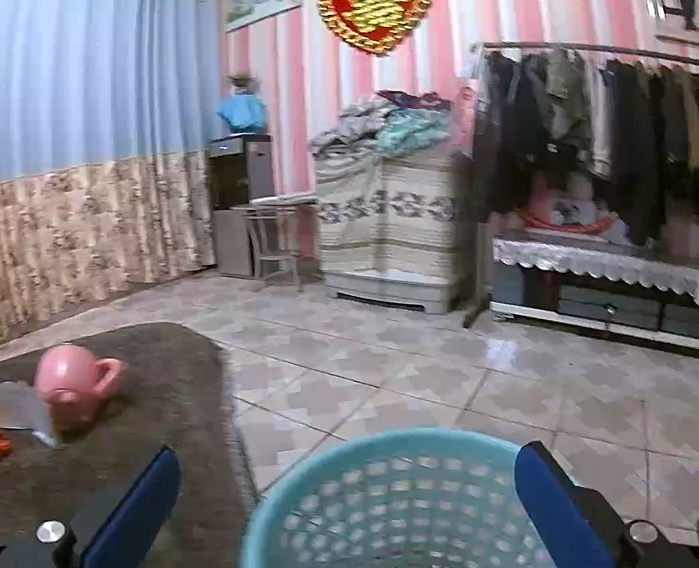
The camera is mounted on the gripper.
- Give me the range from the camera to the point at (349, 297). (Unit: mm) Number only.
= 2395
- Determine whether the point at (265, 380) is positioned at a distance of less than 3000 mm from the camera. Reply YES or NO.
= YES
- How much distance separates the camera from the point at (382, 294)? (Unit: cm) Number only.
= 218
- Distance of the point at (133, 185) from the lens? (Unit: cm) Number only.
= 256
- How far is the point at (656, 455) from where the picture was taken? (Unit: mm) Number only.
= 881
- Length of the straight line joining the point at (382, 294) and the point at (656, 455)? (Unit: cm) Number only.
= 154
